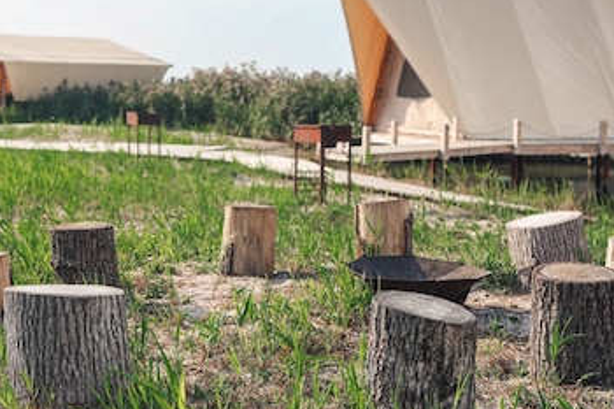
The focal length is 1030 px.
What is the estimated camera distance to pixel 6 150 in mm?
15837

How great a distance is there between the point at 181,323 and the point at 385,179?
948 centimetres

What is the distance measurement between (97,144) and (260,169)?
5158mm

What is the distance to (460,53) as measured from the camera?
18475 millimetres

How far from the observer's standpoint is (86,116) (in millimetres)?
28982

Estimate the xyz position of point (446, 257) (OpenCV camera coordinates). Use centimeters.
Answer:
(111, 42, 822)

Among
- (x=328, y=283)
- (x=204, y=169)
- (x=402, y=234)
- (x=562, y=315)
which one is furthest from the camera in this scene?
(x=204, y=169)

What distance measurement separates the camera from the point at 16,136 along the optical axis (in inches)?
877

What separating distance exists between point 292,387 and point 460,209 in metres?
7.24

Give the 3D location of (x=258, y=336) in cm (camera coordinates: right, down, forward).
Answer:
(-25, 70, 550)

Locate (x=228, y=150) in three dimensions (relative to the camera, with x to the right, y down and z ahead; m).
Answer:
(-1.45, -1.01, 19.27)

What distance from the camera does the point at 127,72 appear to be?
109 ft

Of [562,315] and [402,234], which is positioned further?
[402,234]

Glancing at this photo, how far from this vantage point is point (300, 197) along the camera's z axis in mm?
12036

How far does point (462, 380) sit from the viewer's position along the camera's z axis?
4.44 metres

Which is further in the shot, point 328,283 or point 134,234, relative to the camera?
point 134,234

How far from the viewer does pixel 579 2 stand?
2057 cm

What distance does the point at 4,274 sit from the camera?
5867 mm

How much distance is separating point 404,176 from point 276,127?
27.0 feet

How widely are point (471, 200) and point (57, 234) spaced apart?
6.65 meters

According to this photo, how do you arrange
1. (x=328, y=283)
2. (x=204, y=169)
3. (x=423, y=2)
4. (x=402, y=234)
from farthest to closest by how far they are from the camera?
(x=423, y=2) → (x=204, y=169) → (x=402, y=234) → (x=328, y=283)

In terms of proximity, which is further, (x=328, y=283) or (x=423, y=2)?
(x=423, y=2)

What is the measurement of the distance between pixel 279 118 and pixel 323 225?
1490cm
